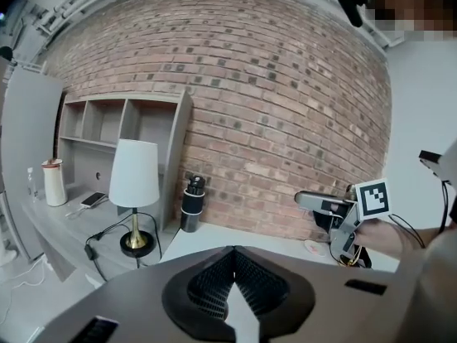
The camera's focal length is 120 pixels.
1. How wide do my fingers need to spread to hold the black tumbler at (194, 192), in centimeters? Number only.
8.6
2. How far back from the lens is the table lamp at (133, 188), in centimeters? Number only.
28.3
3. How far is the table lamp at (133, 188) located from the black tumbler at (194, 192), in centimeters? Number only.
23.9
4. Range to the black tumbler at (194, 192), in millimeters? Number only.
493
